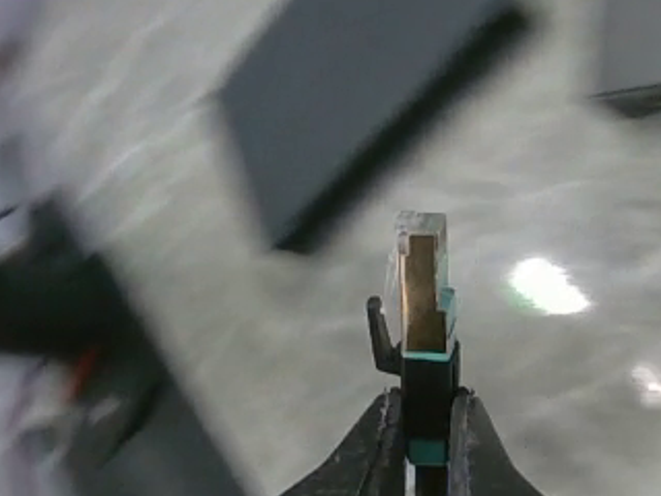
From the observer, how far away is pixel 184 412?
44.8cm

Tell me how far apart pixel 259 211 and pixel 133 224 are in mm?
158

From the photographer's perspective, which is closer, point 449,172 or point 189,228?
point 449,172

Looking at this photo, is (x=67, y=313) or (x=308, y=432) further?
(x=67, y=313)

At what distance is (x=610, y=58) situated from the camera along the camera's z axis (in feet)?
0.862

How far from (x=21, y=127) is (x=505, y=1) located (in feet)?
1.536

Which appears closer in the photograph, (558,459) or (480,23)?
(558,459)

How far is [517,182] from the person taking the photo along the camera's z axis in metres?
0.312

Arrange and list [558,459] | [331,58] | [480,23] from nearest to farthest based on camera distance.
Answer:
[558,459]
[480,23]
[331,58]

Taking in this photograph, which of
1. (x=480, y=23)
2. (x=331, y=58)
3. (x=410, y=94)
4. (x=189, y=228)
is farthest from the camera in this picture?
(x=189, y=228)

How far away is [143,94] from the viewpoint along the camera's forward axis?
538 mm

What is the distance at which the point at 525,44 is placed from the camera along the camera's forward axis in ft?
1.051

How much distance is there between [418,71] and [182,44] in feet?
0.744

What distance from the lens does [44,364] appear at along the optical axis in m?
0.518

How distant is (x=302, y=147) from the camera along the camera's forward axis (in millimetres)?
374

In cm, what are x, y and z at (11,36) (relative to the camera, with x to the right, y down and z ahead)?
(-25.6, -17.1, 72.3)

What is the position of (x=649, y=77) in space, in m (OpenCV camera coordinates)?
(0.101, -0.054, 0.250)

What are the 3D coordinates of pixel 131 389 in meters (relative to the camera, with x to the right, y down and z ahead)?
(-0.112, 0.081, 0.479)

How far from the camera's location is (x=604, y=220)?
0.921 feet

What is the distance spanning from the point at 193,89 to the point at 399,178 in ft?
0.606

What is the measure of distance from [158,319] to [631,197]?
298mm

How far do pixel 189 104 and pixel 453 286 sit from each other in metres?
0.236

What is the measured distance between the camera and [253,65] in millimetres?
411
